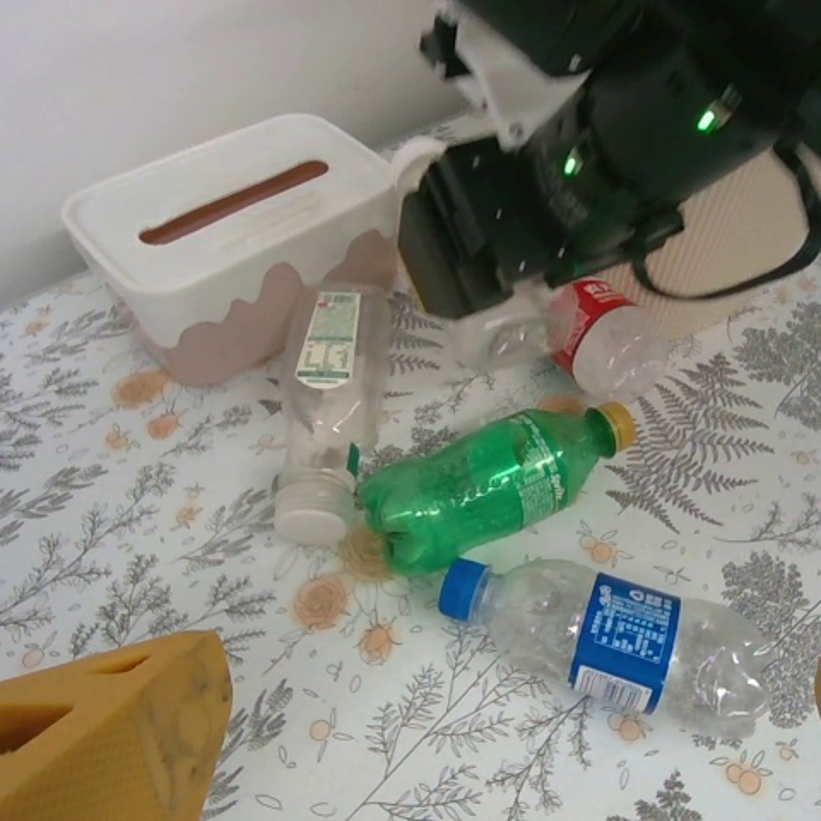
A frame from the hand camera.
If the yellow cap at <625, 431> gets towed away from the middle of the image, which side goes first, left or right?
right
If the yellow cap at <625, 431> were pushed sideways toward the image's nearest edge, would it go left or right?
right
